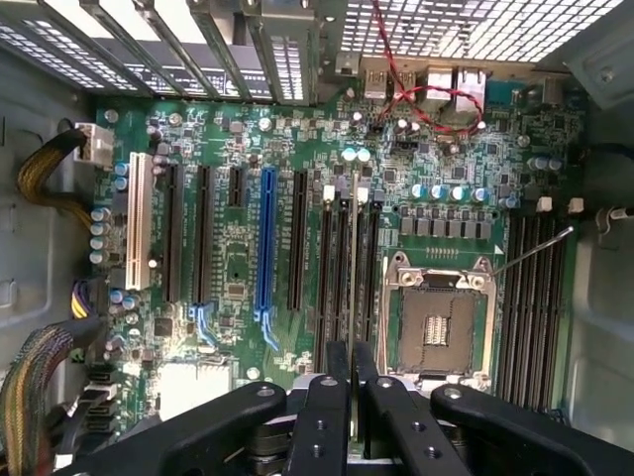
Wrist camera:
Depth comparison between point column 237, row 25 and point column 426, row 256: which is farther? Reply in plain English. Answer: Point column 426, row 256 is more distant.
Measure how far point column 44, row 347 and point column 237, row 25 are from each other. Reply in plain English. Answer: It comes to 0.168 m.
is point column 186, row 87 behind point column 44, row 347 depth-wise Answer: Yes.
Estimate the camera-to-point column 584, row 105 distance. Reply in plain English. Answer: I'd say 0.256 m.
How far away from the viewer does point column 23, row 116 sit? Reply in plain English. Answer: Roughly 0.199 m.
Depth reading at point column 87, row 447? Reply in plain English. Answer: Looks like 0.246 m.
